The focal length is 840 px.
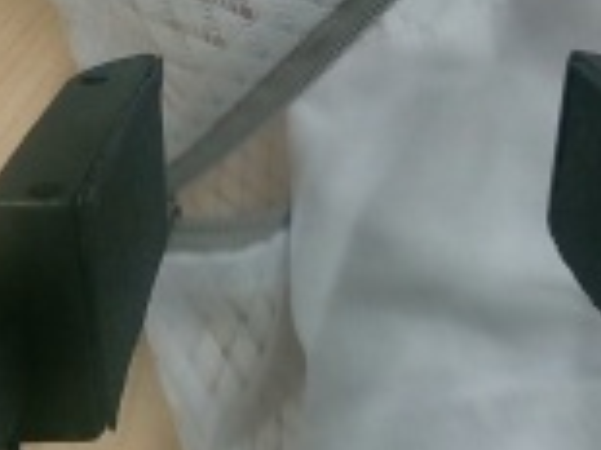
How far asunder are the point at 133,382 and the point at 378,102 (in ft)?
0.288

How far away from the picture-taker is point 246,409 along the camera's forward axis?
0.599ft

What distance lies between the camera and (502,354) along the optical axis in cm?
18.8

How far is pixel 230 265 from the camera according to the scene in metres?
0.191

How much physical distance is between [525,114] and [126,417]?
118mm

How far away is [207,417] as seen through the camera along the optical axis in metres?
0.181

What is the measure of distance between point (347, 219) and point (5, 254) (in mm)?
124

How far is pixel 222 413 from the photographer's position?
0.182 metres

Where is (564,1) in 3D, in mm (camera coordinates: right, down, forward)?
(71, -60, 220)

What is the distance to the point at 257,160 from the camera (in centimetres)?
19.9

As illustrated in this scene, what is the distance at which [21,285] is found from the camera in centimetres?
7.8

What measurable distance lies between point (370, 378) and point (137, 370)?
0.051 metres

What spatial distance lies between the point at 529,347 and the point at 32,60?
0.458ft

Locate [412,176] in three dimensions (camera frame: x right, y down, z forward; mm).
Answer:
(27, -12, 200)

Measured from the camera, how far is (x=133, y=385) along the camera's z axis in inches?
7.35

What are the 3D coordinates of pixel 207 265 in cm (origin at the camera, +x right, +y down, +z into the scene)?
(-2.1, 0.9, 19.0)

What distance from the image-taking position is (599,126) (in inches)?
3.64

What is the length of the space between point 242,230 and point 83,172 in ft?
0.372
